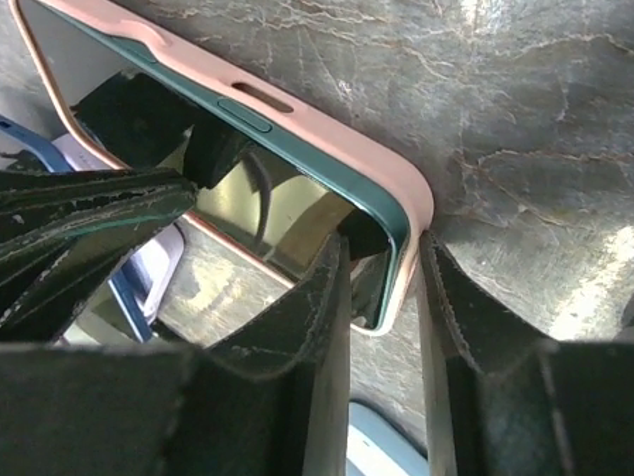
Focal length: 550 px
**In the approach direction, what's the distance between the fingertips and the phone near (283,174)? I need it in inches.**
I'd say 0.5 inches.

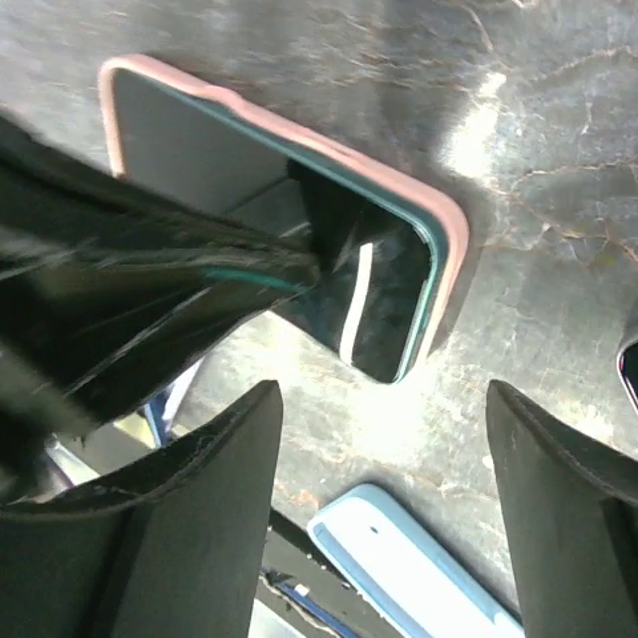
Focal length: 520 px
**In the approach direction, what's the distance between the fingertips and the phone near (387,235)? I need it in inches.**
I'd say 1.6 inches.

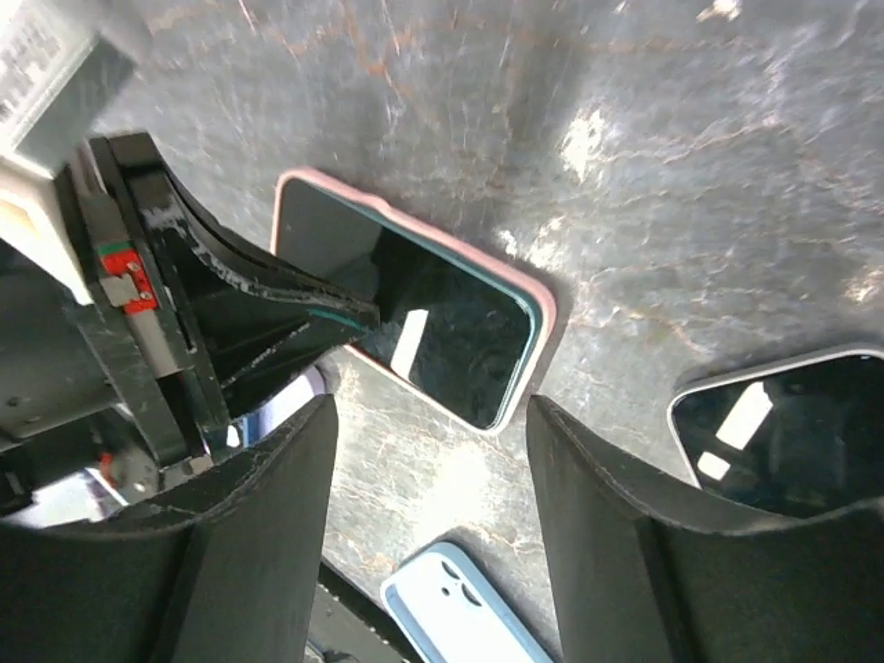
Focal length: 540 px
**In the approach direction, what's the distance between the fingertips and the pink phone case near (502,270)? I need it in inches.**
I'd say 3.3 inches.

